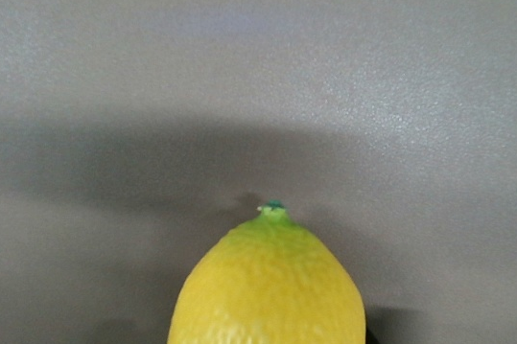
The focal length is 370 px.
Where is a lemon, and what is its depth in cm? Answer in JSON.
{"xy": [267, 335], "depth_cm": 8.6}
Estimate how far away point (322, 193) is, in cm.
13.7
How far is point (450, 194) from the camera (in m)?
0.138
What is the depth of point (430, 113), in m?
0.134
